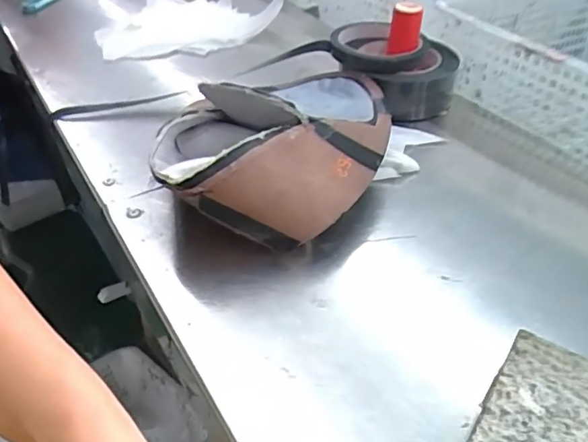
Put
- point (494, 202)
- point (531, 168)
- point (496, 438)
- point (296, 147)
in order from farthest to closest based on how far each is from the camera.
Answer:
point (531, 168) → point (494, 202) → point (296, 147) → point (496, 438)

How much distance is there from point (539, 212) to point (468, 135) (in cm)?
14.3

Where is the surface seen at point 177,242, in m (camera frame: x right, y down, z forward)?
(-0.090, 0.017, 0.411)

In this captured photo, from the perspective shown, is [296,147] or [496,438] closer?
[496,438]

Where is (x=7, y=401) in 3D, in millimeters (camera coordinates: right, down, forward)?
(-130, 82, 244)

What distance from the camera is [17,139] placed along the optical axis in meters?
0.984

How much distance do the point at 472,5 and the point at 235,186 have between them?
0.462 metres

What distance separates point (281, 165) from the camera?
0.368 meters

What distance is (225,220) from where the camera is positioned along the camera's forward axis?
1.234 feet

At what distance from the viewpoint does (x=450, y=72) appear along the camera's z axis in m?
0.537

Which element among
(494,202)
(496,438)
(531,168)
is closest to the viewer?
(496,438)

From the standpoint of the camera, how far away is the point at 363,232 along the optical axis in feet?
1.361

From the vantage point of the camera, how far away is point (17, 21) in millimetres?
795

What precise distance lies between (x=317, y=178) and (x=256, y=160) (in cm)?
4.8

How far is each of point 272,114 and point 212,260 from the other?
4.96 inches

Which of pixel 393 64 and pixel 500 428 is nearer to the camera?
pixel 500 428

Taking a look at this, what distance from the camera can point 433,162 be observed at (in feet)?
1.659

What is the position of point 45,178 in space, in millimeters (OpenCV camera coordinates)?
(-462, -79, 995)

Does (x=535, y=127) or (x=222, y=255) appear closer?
(x=222, y=255)

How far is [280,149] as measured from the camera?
38.0 centimetres

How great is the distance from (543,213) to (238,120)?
0.286 m

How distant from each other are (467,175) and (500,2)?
30.4 cm

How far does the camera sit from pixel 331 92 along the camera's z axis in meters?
0.550
